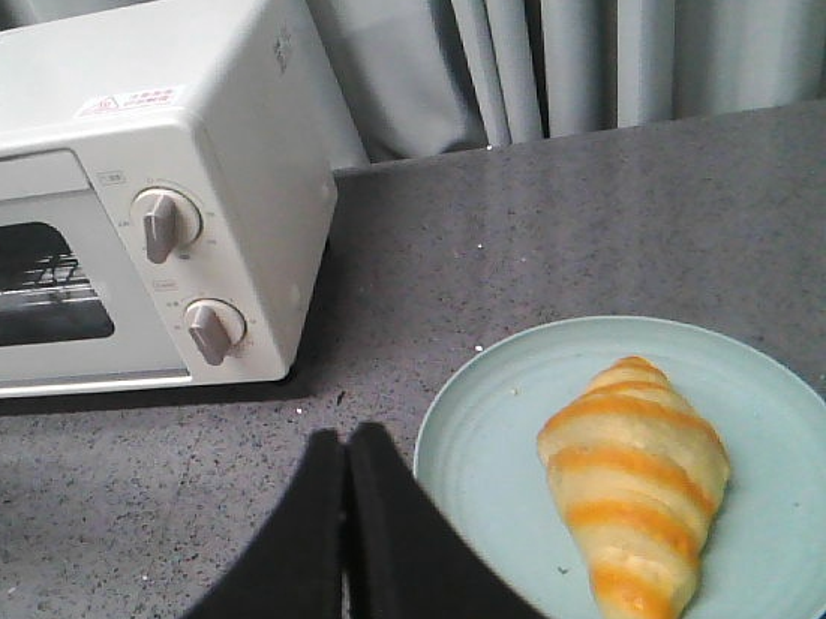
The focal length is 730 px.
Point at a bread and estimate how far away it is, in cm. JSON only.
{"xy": [636, 492], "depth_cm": 31.8}
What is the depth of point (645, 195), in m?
0.557
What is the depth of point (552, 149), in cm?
64.0
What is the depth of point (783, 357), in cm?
40.9
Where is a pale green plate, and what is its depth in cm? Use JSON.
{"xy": [496, 448], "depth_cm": 40.0}
